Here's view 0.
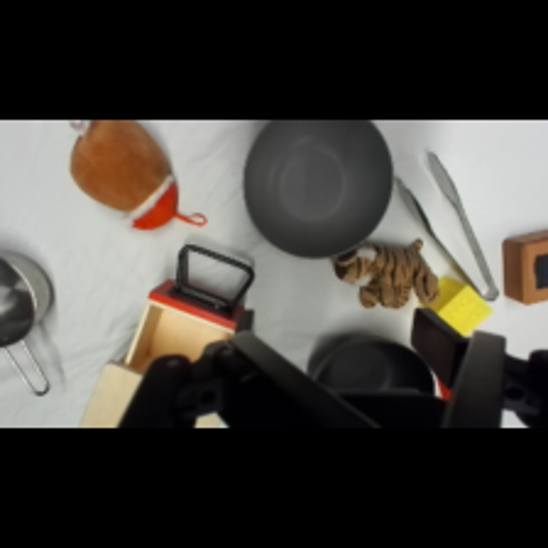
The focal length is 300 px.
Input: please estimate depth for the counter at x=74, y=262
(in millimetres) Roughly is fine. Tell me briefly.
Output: Close to 422 mm.
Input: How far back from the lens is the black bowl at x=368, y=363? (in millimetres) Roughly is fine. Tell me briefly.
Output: That's 477 mm.
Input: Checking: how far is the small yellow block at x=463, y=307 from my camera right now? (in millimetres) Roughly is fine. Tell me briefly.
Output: 425 mm, roughly.
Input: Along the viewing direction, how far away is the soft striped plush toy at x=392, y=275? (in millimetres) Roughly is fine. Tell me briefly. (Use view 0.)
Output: Roughly 384 mm.
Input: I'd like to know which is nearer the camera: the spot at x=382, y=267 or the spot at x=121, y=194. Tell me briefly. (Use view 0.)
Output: The spot at x=121, y=194, by the look of it.
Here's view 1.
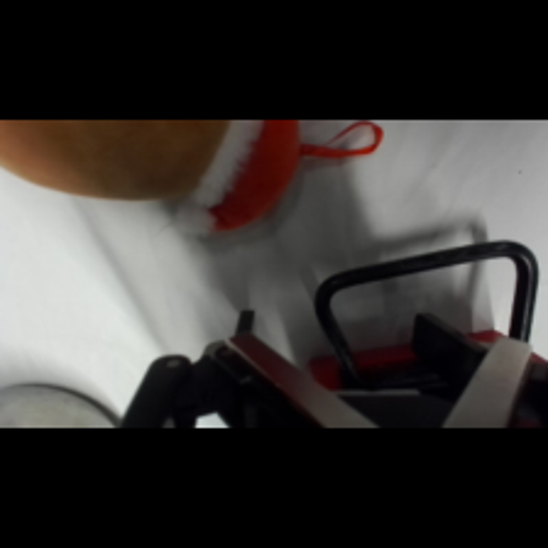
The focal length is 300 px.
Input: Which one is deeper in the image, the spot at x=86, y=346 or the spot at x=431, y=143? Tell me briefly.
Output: Looks like the spot at x=86, y=346.
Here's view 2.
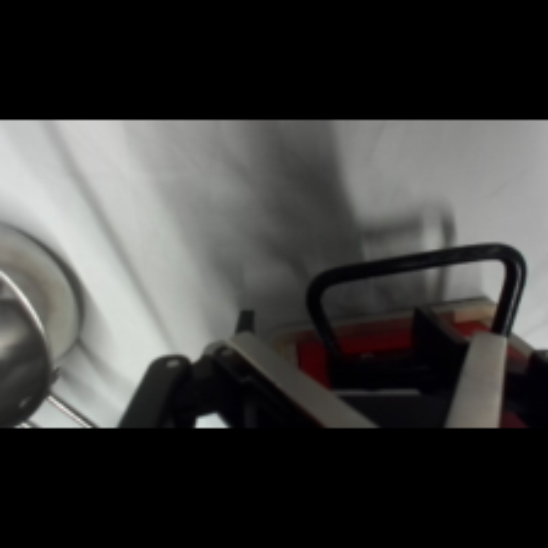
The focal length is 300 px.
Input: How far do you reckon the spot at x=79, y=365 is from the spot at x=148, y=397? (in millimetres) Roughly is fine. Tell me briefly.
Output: It's about 172 mm.
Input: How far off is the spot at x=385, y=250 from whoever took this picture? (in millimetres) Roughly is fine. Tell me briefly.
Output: I'd estimate 190 mm.
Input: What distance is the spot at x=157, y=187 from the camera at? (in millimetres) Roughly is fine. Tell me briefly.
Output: Roughly 175 mm from the viewpoint.
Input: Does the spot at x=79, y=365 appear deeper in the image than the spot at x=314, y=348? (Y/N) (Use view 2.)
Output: Y
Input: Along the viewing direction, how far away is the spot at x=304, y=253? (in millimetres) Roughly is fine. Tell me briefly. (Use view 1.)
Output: Approximately 168 mm.
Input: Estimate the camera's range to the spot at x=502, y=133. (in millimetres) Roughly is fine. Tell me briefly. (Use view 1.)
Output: Maybe 147 mm.
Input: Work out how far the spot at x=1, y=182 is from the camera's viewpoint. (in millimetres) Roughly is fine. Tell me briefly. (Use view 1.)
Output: Estimated at 154 mm.
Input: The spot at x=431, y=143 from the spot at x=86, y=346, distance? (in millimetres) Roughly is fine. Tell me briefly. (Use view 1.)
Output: It comes to 231 mm.
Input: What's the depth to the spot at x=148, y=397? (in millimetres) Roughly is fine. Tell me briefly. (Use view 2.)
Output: Estimated at 86 mm.
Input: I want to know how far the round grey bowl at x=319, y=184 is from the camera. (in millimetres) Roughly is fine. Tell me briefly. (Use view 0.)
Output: That's 407 mm.
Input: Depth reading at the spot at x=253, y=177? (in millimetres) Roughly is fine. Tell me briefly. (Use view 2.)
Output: Depth: 173 mm.
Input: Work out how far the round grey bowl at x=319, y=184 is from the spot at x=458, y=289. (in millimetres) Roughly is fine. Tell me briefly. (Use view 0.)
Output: Around 251 mm.
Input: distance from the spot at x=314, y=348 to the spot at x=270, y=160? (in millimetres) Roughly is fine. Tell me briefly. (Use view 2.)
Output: Somewhere around 116 mm.
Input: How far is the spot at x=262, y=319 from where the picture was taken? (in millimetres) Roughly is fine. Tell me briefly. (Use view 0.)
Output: 458 mm or so.
